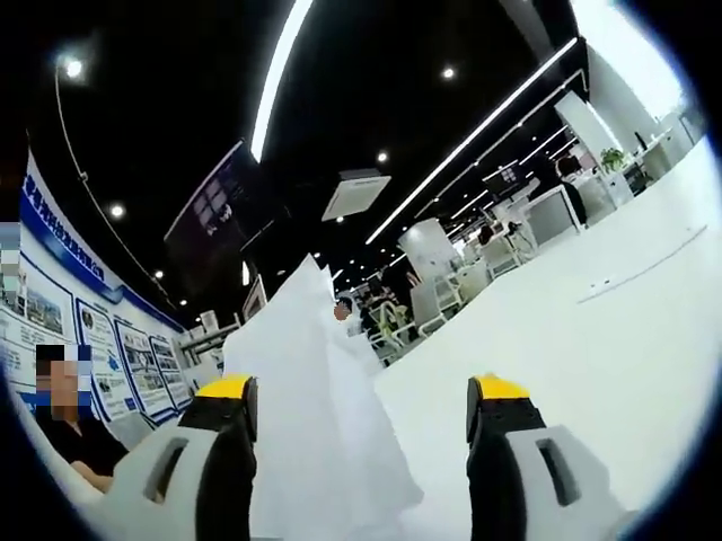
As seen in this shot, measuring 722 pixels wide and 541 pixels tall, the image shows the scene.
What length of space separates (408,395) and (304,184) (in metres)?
3.391

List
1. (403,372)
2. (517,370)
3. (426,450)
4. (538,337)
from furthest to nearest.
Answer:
(403,372), (538,337), (517,370), (426,450)

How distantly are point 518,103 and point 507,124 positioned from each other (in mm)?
696

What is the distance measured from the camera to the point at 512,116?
3.420 m

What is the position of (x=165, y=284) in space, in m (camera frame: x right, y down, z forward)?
(-3.545, 0.199, 3.211)

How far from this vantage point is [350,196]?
3382mm

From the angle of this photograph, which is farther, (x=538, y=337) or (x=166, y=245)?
(x=166, y=245)

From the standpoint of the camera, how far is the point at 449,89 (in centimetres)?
244.8

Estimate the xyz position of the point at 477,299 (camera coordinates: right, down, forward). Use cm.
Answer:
(41.3, 9.1, 76.9)

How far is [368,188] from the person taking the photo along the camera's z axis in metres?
3.415

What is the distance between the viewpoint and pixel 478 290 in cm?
330.1

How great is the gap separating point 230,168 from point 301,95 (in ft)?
6.149

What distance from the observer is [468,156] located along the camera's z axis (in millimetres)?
4523

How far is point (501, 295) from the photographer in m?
0.605

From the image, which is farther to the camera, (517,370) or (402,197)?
(402,197)

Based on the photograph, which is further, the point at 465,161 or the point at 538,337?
the point at 465,161

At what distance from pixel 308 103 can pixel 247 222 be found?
2.090 meters

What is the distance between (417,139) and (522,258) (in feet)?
8.346

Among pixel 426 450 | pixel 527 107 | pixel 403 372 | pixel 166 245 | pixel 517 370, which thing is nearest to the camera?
pixel 426 450

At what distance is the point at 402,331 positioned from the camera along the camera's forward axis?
2480mm

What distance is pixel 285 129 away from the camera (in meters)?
2.189

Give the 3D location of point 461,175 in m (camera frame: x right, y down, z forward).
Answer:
(2.440, -2.388, 5.038)

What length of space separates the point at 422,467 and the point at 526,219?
1632 millimetres
